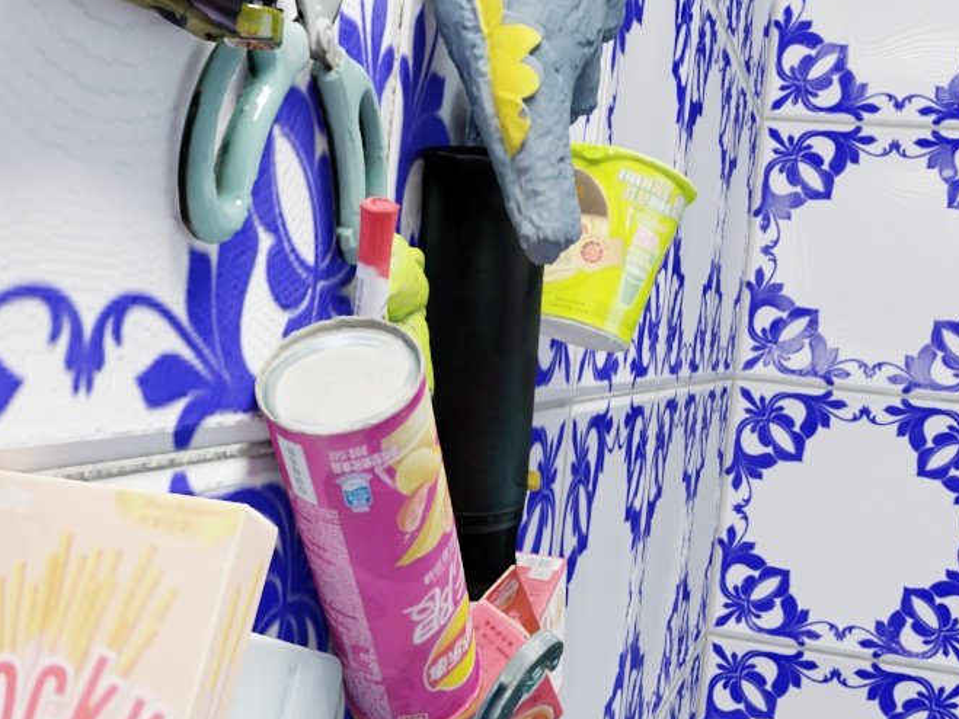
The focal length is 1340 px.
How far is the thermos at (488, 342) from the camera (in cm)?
73.6
